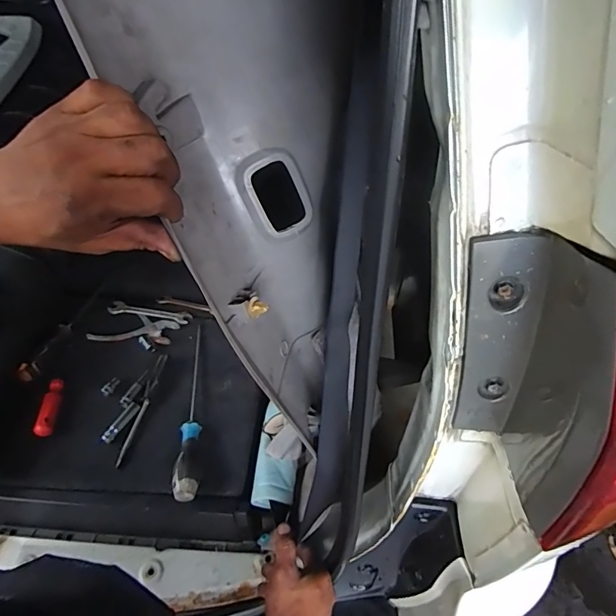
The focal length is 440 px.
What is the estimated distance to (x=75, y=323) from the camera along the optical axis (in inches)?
29.89

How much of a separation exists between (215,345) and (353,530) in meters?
0.390

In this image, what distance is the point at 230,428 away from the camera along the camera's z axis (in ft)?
2.155

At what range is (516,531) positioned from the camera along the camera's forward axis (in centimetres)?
32.9

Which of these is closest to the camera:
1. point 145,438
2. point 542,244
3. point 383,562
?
point 542,244

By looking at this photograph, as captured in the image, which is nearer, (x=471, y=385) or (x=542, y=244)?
(x=542, y=244)

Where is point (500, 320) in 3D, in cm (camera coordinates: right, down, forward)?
(13.1, 0.8, 29.6)

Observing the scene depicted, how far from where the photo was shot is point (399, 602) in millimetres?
619

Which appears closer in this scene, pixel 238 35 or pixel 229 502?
pixel 238 35

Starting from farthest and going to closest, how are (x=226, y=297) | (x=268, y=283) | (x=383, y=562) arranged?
(x=383, y=562)
(x=268, y=283)
(x=226, y=297)

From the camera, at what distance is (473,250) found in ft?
0.907

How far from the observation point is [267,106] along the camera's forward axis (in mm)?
361

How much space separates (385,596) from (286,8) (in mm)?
724

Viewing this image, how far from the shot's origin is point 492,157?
259 mm

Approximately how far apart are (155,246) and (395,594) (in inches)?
22.62

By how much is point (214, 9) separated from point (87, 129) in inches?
6.06

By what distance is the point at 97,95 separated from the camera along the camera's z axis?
0.268 metres

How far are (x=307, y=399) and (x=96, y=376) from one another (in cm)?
39.0

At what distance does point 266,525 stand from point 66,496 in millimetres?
277

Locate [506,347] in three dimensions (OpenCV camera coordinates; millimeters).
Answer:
(138, 28, 304)

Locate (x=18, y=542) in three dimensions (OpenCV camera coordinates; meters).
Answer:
(-0.440, 0.356, 0.663)

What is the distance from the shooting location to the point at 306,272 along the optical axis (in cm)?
42.5

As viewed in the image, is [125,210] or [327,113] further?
[327,113]
